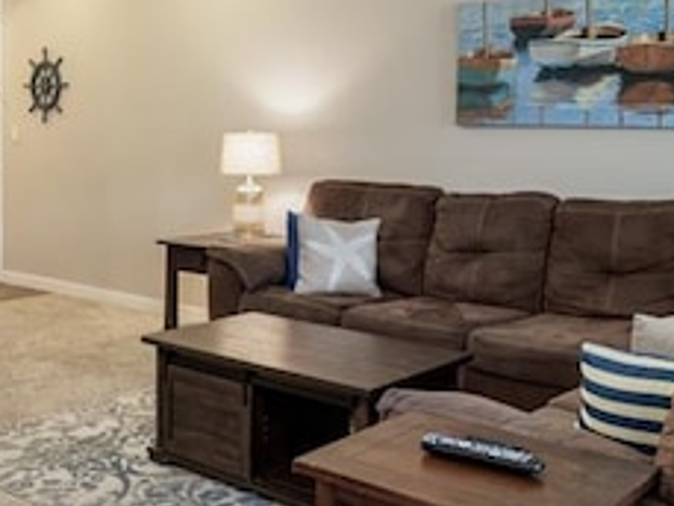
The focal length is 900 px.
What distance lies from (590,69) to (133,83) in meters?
3.14

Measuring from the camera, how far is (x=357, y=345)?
3.28 meters

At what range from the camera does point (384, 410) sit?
2236 mm

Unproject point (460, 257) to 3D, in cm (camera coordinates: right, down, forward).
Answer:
(55, 0, 416)

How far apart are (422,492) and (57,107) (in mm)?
5485

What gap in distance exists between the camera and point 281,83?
5172 mm

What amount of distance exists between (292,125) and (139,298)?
67.0 inches

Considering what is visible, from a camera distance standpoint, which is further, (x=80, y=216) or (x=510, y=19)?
(x=80, y=216)

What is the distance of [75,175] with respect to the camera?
6339 mm

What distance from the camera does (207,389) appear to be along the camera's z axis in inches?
128

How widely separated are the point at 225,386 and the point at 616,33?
2265mm

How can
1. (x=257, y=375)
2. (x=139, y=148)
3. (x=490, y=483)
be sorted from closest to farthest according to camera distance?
(x=490, y=483) < (x=257, y=375) < (x=139, y=148)

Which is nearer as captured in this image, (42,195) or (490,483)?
(490,483)

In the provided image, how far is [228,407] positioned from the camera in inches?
126

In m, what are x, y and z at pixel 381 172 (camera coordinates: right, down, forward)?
(0.23, -0.45, 4.81)

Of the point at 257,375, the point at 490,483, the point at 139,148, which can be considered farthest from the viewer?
the point at 139,148

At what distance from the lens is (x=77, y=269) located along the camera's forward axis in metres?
6.41

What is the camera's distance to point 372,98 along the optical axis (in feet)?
15.8

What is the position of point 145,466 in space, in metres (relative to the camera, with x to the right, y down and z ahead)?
(-0.70, 0.76, 3.37)

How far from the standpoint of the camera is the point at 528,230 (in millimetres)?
4019

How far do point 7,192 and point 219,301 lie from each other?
327cm

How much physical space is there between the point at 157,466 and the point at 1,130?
14.4ft
